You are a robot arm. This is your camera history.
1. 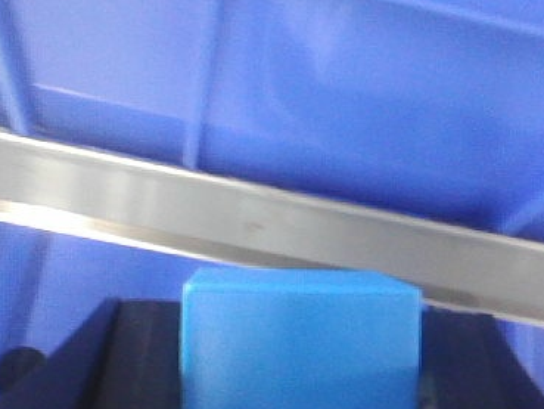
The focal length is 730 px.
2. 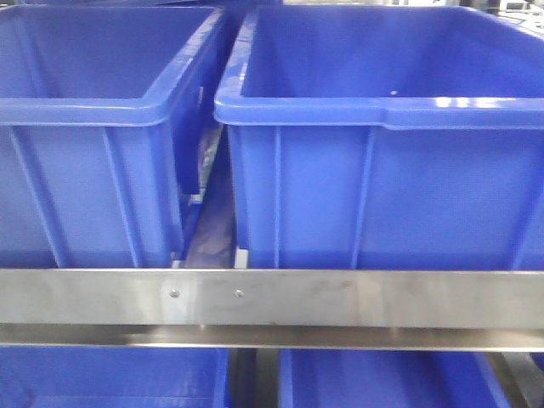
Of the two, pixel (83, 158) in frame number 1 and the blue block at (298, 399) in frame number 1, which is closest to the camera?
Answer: The blue block at (298, 399) in frame number 1
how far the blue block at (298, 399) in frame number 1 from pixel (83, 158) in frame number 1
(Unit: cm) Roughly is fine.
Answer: Approximately 24 cm
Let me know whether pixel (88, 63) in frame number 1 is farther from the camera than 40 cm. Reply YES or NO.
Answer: NO
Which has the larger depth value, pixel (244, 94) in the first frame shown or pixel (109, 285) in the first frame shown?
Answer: Pixel (109, 285) in the first frame shown
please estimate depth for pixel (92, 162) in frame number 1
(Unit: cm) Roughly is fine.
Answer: Approximately 32 cm
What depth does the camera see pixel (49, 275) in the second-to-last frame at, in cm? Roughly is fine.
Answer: Approximately 83 cm
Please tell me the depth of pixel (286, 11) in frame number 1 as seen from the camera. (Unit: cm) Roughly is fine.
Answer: Approximately 22 cm
